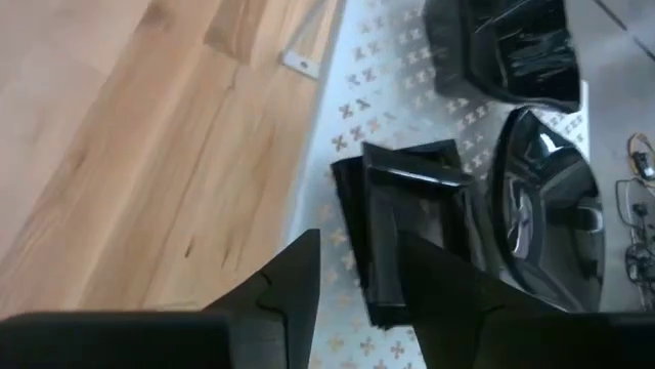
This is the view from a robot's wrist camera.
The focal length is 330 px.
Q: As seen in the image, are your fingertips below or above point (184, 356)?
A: above
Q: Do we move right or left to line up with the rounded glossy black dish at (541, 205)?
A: right
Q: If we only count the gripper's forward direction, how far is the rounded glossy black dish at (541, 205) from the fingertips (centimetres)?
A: 6.0 cm
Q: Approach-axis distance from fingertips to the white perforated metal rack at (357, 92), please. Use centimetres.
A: 6.6 cm
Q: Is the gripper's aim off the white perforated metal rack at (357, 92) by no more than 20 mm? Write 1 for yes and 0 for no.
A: 0
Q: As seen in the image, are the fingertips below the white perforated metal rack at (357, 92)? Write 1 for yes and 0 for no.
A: 1
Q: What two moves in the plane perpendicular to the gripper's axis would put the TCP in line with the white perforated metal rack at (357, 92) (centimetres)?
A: right by 0.3 cm; up by 4.2 cm
